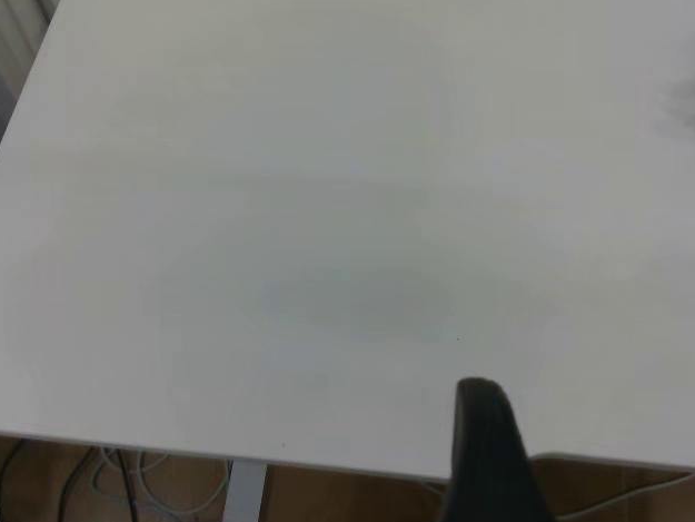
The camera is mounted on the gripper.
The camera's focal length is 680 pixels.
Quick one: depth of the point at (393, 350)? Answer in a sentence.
From the look of it, the point at (393, 350) is 49.5 cm from the camera.
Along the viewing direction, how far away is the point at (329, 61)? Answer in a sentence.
The camera is separated from the point at (329, 61) by 61.8 cm.
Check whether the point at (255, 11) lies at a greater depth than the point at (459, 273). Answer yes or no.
yes
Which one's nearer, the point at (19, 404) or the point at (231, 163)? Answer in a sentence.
The nearer to the camera, of the point at (19, 404) and the point at (231, 163), is the point at (19, 404).
